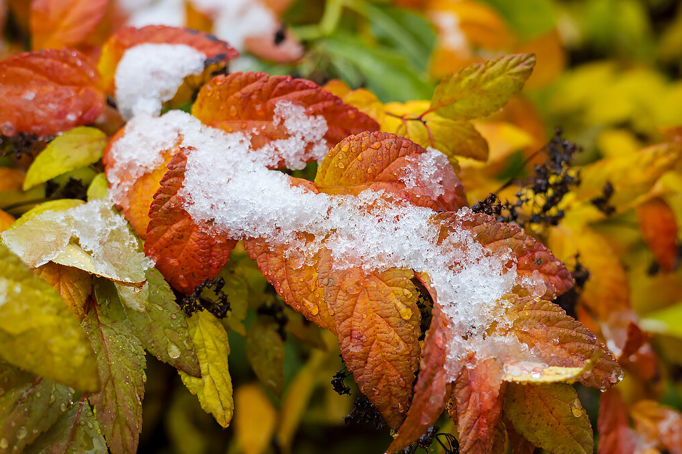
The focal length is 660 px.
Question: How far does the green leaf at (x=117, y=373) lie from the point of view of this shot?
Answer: 16.3 centimetres

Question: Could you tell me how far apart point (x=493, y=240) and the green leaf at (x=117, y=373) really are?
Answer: 9.9 centimetres

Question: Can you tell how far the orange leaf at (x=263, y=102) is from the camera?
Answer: 17.8 centimetres

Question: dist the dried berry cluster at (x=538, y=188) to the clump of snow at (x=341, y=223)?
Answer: 6.7 centimetres

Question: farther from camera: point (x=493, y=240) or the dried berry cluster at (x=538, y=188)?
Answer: the dried berry cluster at (x=538, y=188)

